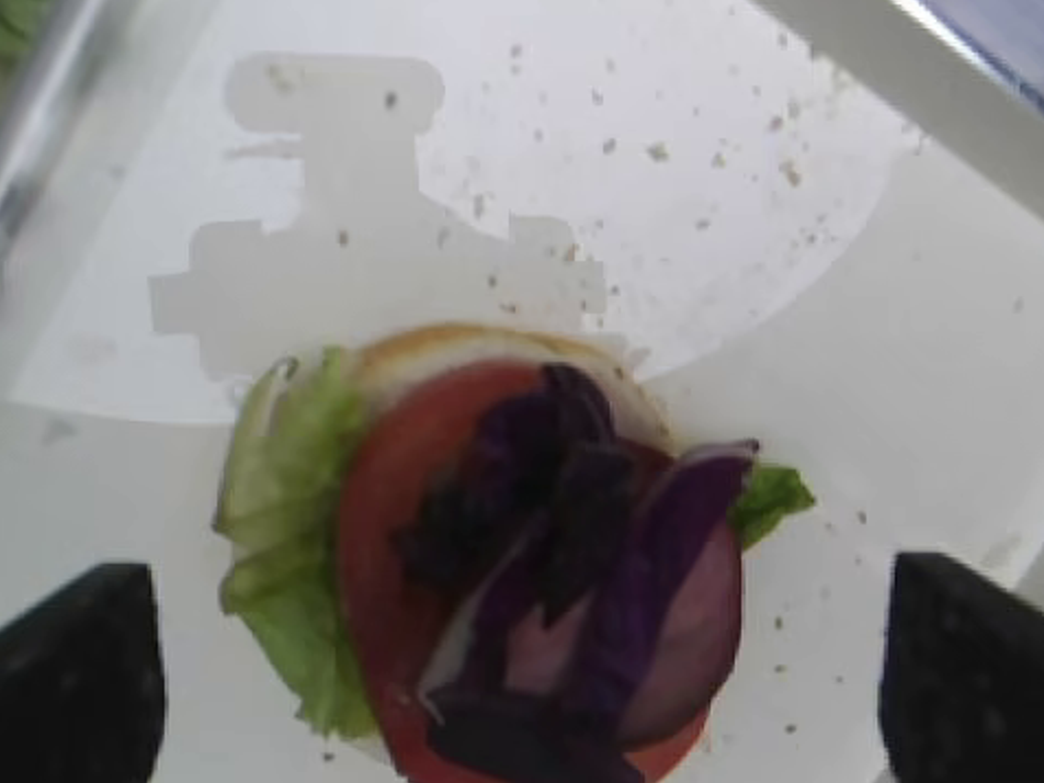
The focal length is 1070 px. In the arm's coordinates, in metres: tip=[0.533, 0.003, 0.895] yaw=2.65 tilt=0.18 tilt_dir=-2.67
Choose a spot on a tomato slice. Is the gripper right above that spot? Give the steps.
Tomato slice: at (395, 621)
Spot straight below the gripper: (483, 473)
Gap right in the image ≈ -0.016 m
Gap up in the image ≈ -0.029 m
Image right, in the arm's axes = (cos(yaw), sin(yaw)) = (cos(2.65), sin(2.65)) = (-0.882, 0.472)
Image up, in the arm's axes = (-sin(yaw), cos(yaw)) = (-0.472, -0.882)
Move = gap right × image right + gap up × image up = -0.016 × (-0.882, 0.472) + (-0.029) × (-0.472, -0.882) = (0.028, 0.018) m
Target = tip + move = (0.533, 0.003) + (0.028, 0.018) = (0.561, 0.021) m
Length of the move = √(0.028² + 0.018²) = 0.033 m
Lined up (within 0.02 m)? 0.033 ≥ 0.02, so no
